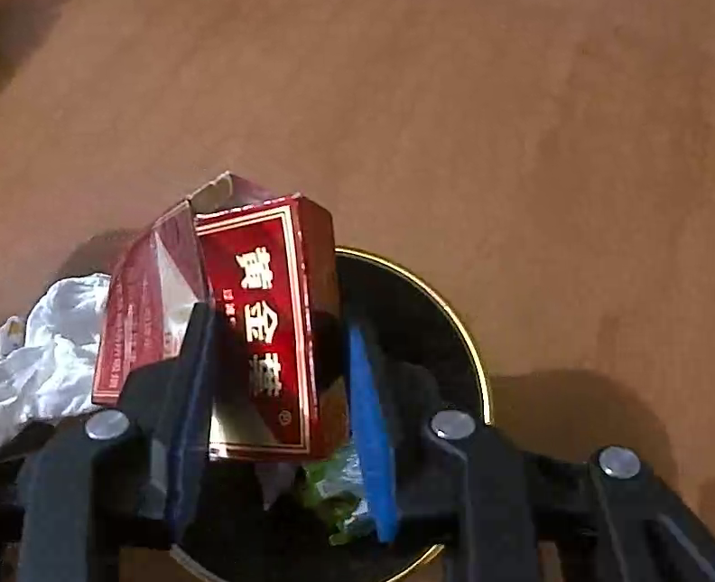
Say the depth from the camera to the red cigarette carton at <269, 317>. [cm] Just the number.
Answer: 11.3
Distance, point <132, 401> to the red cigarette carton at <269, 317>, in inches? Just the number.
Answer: 1.4
